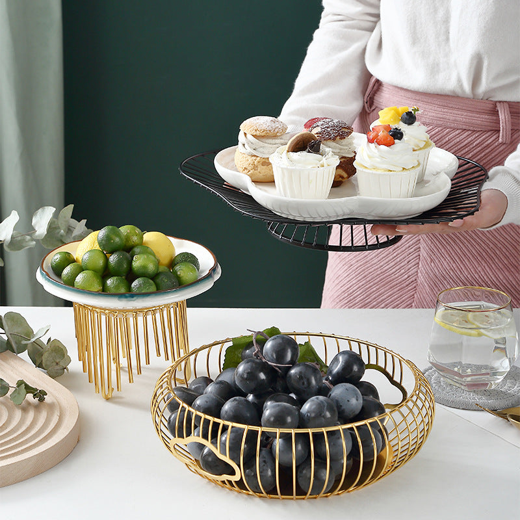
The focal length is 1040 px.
Q1. Length of the whipped cream swirl located at <304, 158> (longest side)? Answer in mm. No need to be exact. Spell it out.
A1. seventy-three millimetres

Q2. Measure longest side of the gold wire fruit basket located at <326, 463>. Answer in mm. No need to be exact. Spell it out.
A2. two hundred thirty-five millimetres

Q3. depth from camera for the gold wire fruit basket located at <326, 463>
Answer in mm. No need to be exact. Spell it out.
A3. eight hundred fifty-nine millimetres

